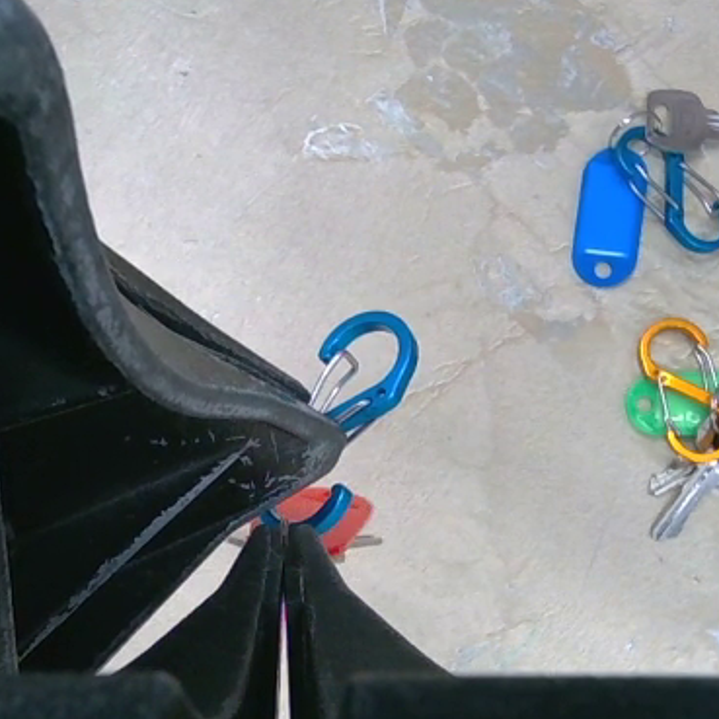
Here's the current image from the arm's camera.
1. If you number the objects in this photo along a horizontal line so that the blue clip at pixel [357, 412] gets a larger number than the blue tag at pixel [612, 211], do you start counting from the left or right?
right
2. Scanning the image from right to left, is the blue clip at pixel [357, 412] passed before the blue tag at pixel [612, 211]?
no
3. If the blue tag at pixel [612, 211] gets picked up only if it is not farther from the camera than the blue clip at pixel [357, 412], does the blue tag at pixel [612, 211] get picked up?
no
